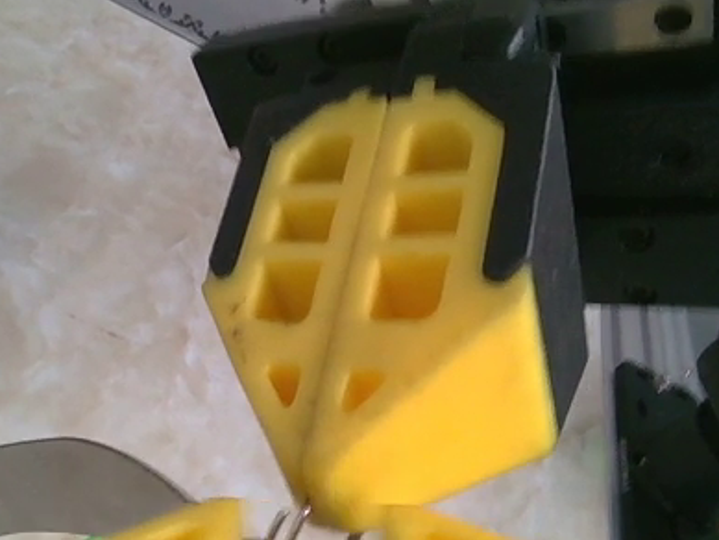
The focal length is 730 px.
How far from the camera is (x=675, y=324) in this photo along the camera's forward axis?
0.647 metres

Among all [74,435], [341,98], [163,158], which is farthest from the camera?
[163,158]

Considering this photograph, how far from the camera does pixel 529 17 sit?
119 millimetres

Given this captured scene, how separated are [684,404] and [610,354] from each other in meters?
0.062

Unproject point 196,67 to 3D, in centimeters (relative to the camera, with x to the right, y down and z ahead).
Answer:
(-3.4, -4.2, 15.0)

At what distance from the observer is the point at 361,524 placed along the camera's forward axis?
97mm

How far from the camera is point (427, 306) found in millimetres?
102

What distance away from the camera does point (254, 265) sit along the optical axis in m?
0.111

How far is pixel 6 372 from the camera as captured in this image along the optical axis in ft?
1.158

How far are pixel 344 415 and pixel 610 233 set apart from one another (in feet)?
0.255

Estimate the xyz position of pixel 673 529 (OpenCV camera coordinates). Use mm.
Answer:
(195, 162, 464)

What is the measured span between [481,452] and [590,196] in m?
0.065

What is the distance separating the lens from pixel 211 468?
14.51 inches

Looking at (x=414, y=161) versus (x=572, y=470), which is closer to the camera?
(x=414, y=161)

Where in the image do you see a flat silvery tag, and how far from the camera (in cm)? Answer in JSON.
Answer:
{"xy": [6, 498], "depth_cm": 31.5}

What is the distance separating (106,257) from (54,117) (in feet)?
0.423

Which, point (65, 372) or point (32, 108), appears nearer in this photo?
point (65, 372)

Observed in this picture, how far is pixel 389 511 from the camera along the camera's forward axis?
0.286 ft
